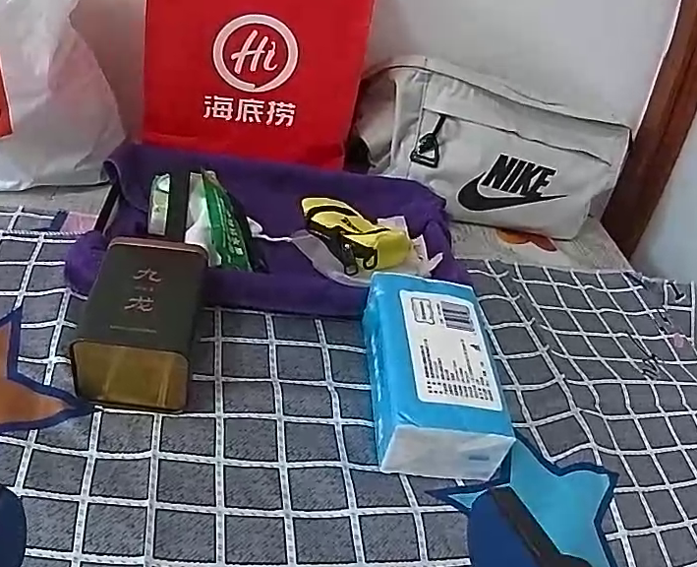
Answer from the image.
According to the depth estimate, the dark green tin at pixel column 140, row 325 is 37.3 cm from the camera.
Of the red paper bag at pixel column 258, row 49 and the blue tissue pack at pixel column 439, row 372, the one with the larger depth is the red paper bag.
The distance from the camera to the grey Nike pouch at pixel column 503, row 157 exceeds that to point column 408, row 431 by 29.7 cm.
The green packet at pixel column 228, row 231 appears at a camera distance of 53.0 cm.
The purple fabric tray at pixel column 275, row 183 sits 65.0 cm from the camera.
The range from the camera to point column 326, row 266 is 50.8 cm.
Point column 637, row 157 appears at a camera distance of 86.5 cm.
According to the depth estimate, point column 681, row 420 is 52.3 cm from the camera.
